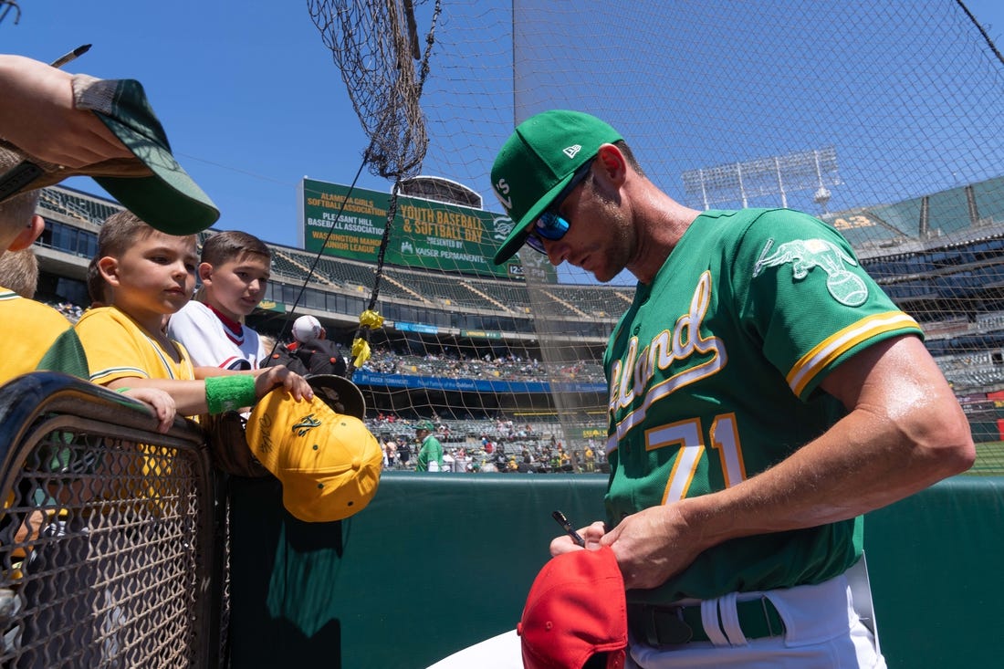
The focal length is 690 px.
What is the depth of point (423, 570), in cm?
149.1
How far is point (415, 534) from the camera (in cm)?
151.5
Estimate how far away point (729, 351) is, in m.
0.81
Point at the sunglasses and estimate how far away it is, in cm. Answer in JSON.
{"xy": [552, 216], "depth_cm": 99.0}
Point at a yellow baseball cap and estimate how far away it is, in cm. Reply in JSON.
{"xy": [315, 455], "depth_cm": 114.3}
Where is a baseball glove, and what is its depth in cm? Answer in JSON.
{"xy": [230, 445], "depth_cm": 128.7}
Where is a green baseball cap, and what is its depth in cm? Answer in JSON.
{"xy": [542, 166], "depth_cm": 98.8}
